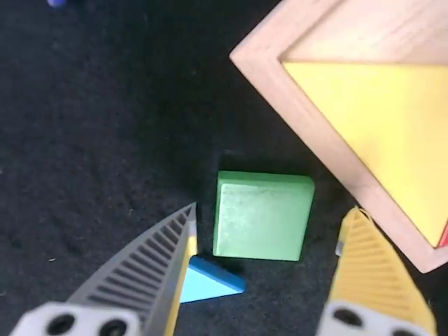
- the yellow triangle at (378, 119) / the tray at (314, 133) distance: 1 inch
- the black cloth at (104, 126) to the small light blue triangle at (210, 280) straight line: 3 inches
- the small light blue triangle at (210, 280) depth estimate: 5 inches
